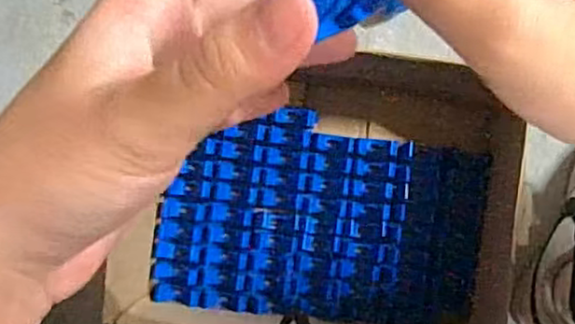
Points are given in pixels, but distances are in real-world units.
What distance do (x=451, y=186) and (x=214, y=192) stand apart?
0.20m

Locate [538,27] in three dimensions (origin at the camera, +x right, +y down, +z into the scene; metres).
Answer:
(0.056, -0.030, 0.148)

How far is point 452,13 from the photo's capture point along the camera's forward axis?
0.15 metres

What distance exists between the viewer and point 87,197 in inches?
6.21

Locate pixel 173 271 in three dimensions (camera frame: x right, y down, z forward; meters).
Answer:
(-0.098, 0.095, 0.594)

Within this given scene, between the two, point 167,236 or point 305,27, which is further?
point 167,236

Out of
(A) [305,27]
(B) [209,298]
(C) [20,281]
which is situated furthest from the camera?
(B) [209,298]

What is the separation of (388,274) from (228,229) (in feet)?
0.48

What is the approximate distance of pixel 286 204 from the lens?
1.968ft

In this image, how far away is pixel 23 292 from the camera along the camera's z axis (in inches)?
6.95

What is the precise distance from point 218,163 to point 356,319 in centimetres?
18.1

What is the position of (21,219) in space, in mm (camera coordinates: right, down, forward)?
(-61, 13, 161)

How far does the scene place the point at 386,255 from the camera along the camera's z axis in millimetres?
585

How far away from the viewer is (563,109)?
0.510ft

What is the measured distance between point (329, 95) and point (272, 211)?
11.8 centimetres

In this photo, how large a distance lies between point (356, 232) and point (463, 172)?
0.11 meters

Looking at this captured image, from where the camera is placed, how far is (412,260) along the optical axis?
1.908ft

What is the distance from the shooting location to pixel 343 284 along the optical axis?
0.59 meters

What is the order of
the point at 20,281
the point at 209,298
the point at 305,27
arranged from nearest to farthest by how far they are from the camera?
1. the point at 305,27
2. the point at 20,281
3. the point at 209,298

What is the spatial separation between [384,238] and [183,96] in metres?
0.46

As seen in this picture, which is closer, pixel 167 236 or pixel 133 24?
pixel 133 24

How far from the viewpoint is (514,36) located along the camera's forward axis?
0.15 meters

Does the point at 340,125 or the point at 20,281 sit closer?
the point at 20,281
